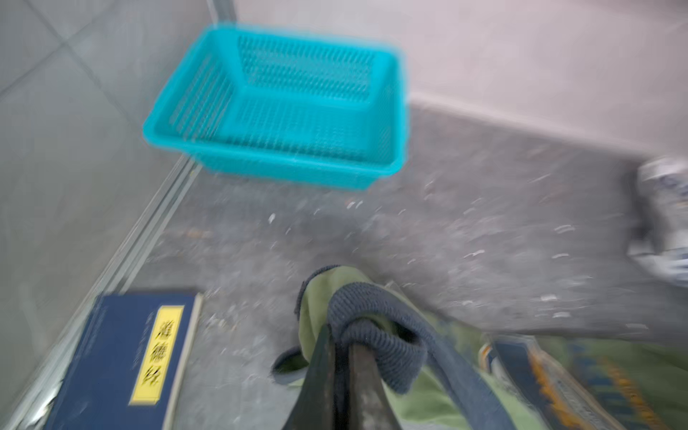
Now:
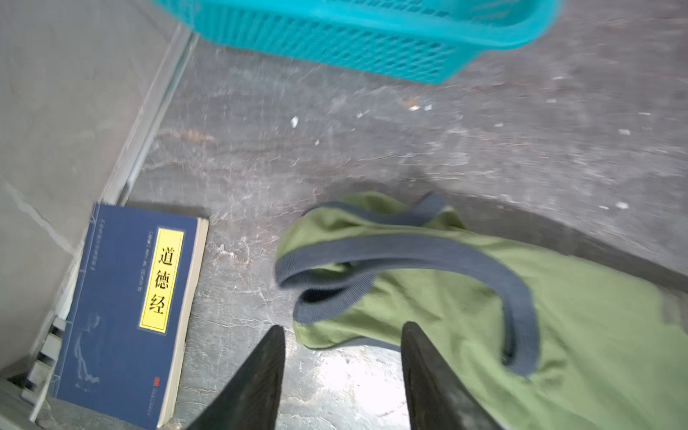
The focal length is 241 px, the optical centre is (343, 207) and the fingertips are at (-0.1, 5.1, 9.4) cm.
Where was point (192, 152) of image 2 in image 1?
[192, 244]
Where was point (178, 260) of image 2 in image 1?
[177, 330]
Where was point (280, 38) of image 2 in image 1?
[260, 170]
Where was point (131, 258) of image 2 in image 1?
[129, 336]
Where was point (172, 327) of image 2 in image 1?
[166, 395]
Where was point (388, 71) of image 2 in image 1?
[331, 184]
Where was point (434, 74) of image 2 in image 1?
[359, 185]
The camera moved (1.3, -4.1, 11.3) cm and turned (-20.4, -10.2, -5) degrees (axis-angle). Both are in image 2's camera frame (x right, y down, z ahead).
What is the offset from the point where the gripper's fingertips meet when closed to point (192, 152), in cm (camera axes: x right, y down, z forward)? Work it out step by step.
Match in image 1: (192, 244)
Lens distortion: small
Without the rotation = (192, 244) rotated by (20.4, 10.2, 5) degrees = (246, 147)
Disparity in x = 246 − 192 = 54 px
Pixels from centre = 246 − 343 = -97 px
Depth = (focal length × move right − pixels from centre × move ahead) ÷ disparity = (241 × 1.3 − (-97) × 11.3) ÷ 54 = (313.3 − (-1096.1)) ÷ 54 = 1409.4 ÷ 54 = 26.1 cm
Right of the camera ≈ -16.3 cm
Down from the camera ≈ -5.5 cm
Offset = (right, down, depth) − fingertips = (-16.3, -5.5, 26.1) − (-0.1, 5.1, 9.4) = (-16.2, -10.6, 16.7) cm
Between the fingers? no
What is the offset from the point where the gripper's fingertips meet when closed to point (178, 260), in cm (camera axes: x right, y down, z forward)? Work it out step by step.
Match in image 1: (177, 330)
Lens distortion: small
Without the rotation = (177, 330) rotated by (20.4, 10.2, 5) degrees = (241, 219)
Disparity in x = 241 − 178 = 63 px
Pixels from centre = 241 − 343 = -102 px
Depth = (focal length × move right − pixels from centre × move ahead) ÷ disparity = (241 × 1.3 − (-102) × 11.3) ÷ 63 = (313.3 − (-1152.6)) ÷ 63 = 1465.9 ÷ 63 = 23.3 cm
Right of the camera ≈ -16.0 cm
Down from the camera ≈ 4.9 cm
Offset = (right, down, depth) − fingertips = (-16.0, 4.9, 23.3) − (-0.1, 5.1, 9.4) = (-15.9, -0.2, 13.9) cm
Between the fingers? no
